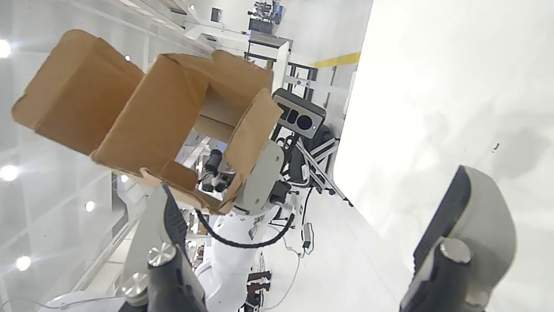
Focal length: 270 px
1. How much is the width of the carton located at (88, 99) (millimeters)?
Roughly 81 mm.
